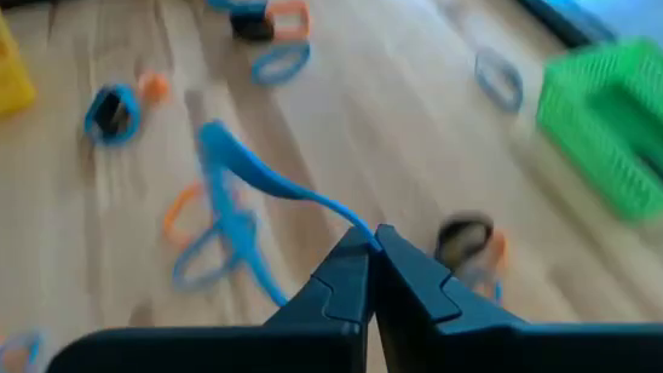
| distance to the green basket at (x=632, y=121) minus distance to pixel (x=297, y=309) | 0.301 m. |
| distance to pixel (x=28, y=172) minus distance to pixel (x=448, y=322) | 0.291 m. |
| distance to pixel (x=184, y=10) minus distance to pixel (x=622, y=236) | 0.165 m. |
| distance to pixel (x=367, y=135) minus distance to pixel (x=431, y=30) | -0.079 m. |
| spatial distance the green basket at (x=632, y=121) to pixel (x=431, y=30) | 0.222 m. |
